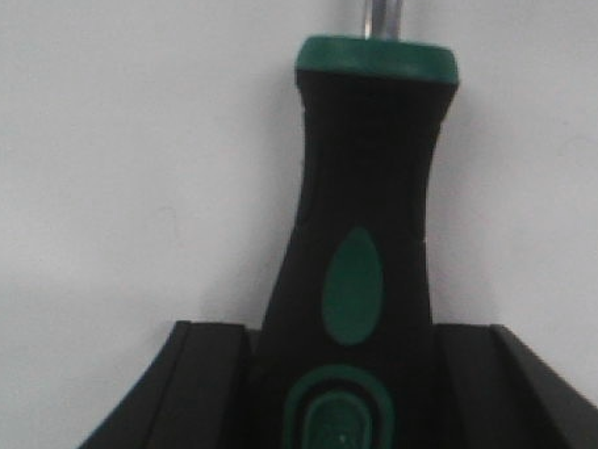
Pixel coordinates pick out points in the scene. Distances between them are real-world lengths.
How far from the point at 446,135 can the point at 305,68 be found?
35 mm

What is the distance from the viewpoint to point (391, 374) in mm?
96

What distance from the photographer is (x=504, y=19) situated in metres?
0.11

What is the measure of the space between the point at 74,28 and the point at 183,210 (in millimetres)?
38

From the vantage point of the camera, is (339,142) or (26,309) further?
(26,309)

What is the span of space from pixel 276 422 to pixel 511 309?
0.167 feet

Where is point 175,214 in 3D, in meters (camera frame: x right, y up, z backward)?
(-0.023, 0.002, -0.124)

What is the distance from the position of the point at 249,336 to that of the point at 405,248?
3.1cm

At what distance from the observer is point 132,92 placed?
0.395ft

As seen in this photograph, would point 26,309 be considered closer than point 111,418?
No

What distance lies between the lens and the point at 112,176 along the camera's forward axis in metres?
0.12

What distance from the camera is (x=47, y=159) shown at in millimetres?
123

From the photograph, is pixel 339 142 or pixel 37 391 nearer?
pixel 339 142

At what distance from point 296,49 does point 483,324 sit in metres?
0.06

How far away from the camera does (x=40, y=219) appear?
124 mm

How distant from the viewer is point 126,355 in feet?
0.41

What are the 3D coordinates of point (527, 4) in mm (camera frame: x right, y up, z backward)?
(41, 39, -113)

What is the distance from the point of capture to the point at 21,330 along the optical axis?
0.13 meters

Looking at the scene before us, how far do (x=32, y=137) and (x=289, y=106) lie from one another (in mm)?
47

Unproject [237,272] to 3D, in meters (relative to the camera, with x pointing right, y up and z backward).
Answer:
(-0.011, -0.009, -0.122)

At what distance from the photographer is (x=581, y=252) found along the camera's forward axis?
12.1cm
